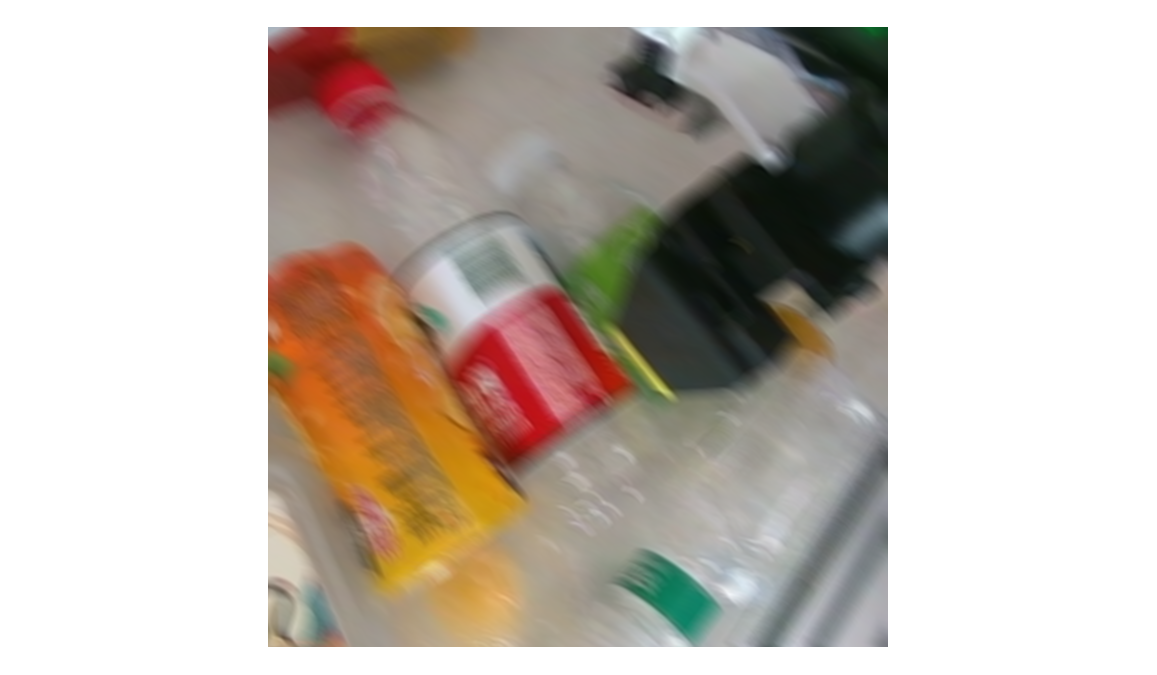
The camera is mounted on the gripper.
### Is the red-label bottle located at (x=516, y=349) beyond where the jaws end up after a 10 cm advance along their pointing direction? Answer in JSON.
{"result": true}

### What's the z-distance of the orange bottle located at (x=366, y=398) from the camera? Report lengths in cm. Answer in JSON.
{"result_cm": 26.1}

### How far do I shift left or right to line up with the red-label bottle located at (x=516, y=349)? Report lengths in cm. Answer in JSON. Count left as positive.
{"left_cm": 4.3}

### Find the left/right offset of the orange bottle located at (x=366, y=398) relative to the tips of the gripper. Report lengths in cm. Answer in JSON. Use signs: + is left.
{"left_cm": 9.3}

